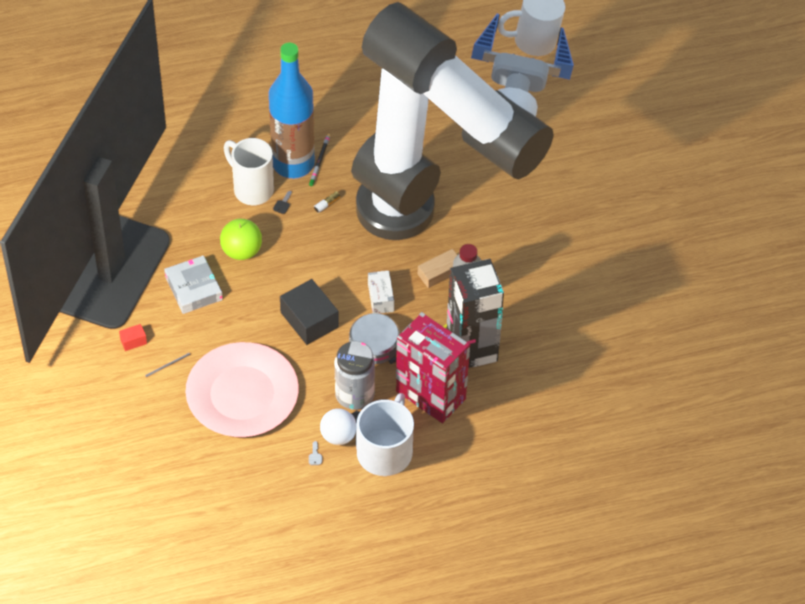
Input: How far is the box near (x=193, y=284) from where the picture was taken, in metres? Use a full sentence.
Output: Relative to the camera, the box near (x=193, y=284) sits at a depth of 3.92 metres.
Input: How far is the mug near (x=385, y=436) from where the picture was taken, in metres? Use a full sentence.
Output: Relative to the camera, the mug near (x=385, y=436) sits at a depth of 3.78 metres.
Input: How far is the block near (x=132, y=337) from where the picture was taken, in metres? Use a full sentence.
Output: Relative to the camera, the block near (x=132, y=337) sits at a depth of 3.86 metres.
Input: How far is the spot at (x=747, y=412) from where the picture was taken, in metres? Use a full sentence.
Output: Relative to the camera, the spot at (x=747, y=412) sits at a depth of 3.82 metres.
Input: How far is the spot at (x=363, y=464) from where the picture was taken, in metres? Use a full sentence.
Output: Relative to the camera, the spot at (x=363, y=464) sits at a depth of 3.74 metres.
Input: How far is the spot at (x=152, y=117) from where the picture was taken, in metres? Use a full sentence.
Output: Relative to the camera, the spot at (x=152, y=117) sits at a depth of 3.96 metres.
